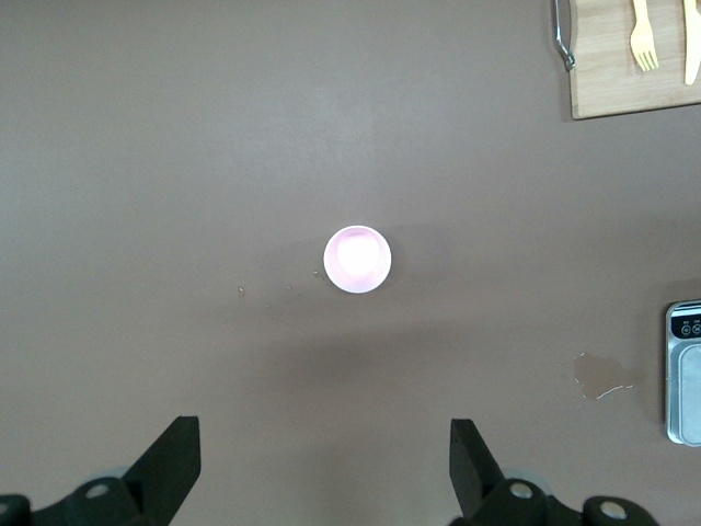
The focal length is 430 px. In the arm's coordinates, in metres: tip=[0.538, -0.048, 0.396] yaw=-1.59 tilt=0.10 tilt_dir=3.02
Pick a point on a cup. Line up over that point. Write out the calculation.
Cup: at (357, 259)
Spot straight below the gripper: (349, 258)
Error right in the picture ≈ 0.011 m
Error up in the picture ≈ -0.001 m
Picture right, in the arm's axes = (cos(yaw), sin(yaw)) = (cos(-1.59), sin(-1.59)) = (-0.019, -1.000)
Picture up, in the arm's axes = (-sin(yaw), cos(yaw)) = (1.000, -0.019)
Move = error right · picture right + error up · picture up = 0.011 · (-0.019, -1.000) + (-0.001) · (1.000, -0.019) = (-0.001, -0.011) m
New position = tip + move = (0.538, -0.048) + (-0.001, -0.011) = (0.537, -0.059) m
Length of the move = √((-0.001)² + (-0.011)²) = 0.011 m
Already lined up (within 0.02 m)? 0.011 < 0.02, so yes
